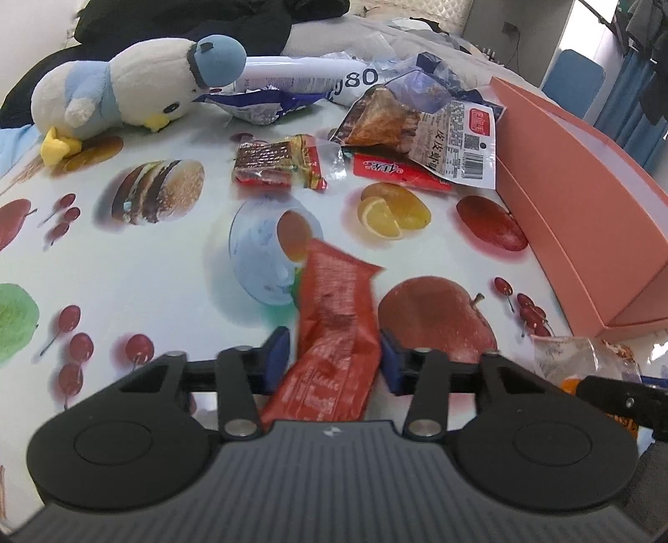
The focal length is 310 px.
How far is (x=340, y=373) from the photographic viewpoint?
0.406ft

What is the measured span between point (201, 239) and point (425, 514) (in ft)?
0.693

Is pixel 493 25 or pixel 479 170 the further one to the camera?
pixel 493 25

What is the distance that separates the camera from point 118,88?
22.6 centimetres

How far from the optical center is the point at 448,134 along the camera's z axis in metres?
0.305

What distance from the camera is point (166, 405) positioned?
60 mm

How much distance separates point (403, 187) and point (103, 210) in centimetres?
27.9

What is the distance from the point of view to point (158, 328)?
0.156 meters

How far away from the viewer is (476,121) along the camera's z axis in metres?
0.300

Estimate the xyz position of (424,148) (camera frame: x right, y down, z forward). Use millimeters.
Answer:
(94, -119, 301)

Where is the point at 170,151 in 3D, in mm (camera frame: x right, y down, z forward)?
(-167, -114, 277)

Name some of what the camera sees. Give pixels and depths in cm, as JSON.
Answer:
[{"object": "dark red packet", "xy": [276, 165], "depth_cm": 26.0}, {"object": "red bar", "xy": [397, 171], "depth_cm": 30.4}, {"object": "red snack packet", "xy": [334, 326], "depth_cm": 14.1}, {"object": "white label", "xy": [422, 130], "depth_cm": 29.5}, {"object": "white tube", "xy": [309, 75], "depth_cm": 38.4}]

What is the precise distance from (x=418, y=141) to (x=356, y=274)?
0.205m

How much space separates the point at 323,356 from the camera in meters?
0.129

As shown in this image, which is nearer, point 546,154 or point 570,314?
point 570,314

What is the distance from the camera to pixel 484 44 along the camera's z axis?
1511 mm

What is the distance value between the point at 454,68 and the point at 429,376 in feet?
2.389

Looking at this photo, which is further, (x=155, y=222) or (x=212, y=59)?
(x=212, y=59)
